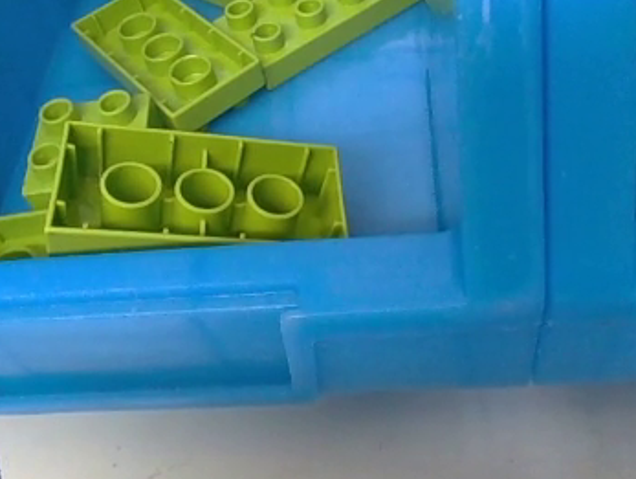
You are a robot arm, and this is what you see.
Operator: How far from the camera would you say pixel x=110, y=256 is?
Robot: 12cm
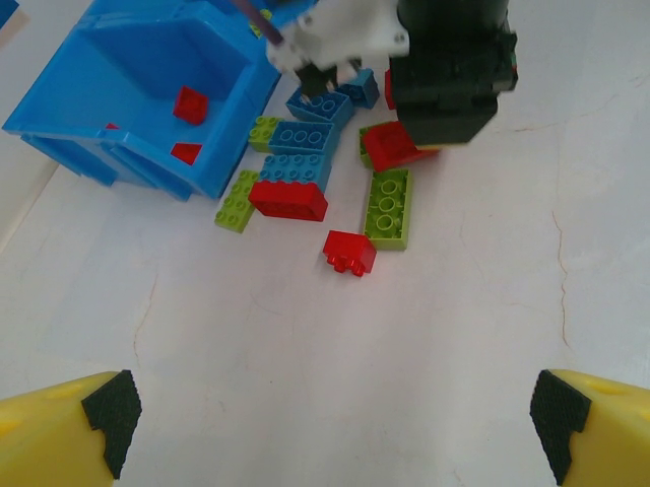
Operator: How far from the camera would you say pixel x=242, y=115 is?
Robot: 40cm
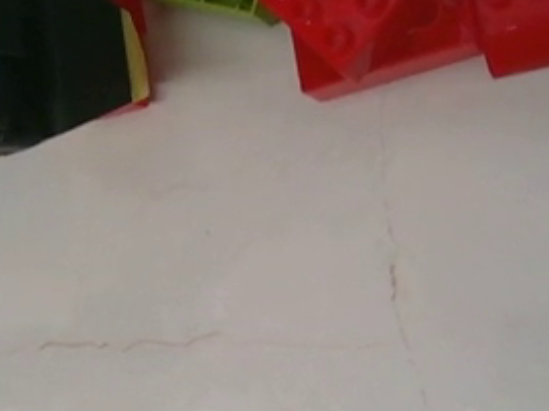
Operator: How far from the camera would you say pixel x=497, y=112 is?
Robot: 29cm
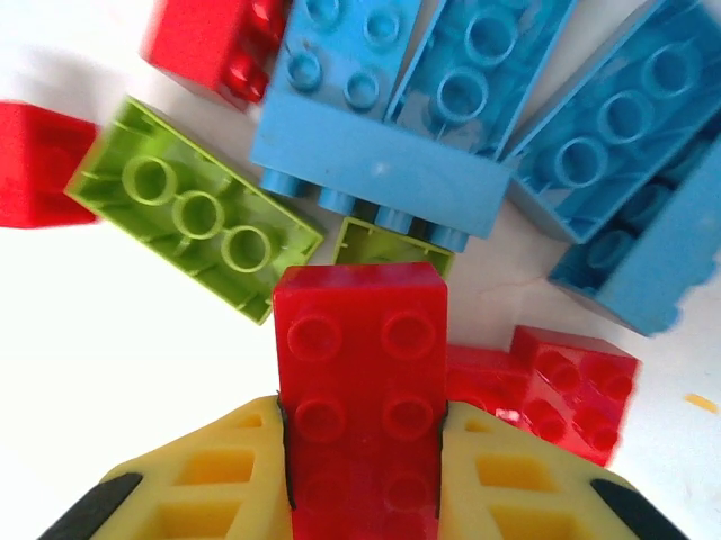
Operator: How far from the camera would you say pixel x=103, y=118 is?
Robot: 14cm
